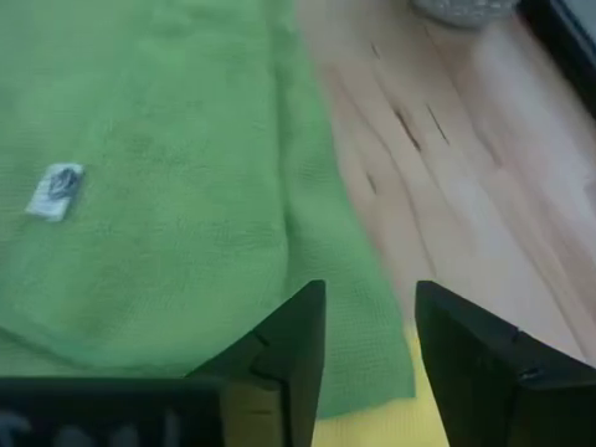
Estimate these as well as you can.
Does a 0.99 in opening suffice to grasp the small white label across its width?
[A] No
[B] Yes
B
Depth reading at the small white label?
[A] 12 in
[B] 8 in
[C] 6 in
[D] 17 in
C
